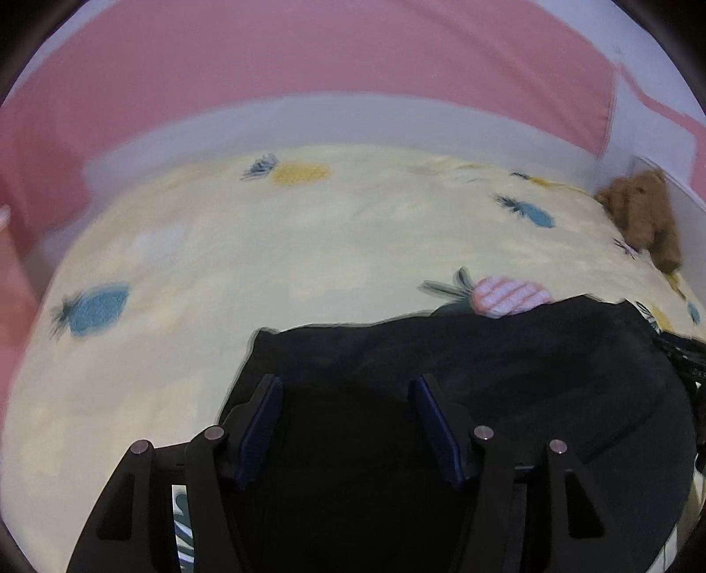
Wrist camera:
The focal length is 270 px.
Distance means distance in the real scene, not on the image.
<question>Please compute the straight-line distance between the spot at pixel [445, 422] and the spot at pixel [300, 306].</question>
<answer>199 mm</answer>
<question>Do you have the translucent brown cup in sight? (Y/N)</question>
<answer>N</answer>
<question>What's the z-distance of the spot at pixel [125, 272] from the camera?</question>
<answer>271 mm</answer>
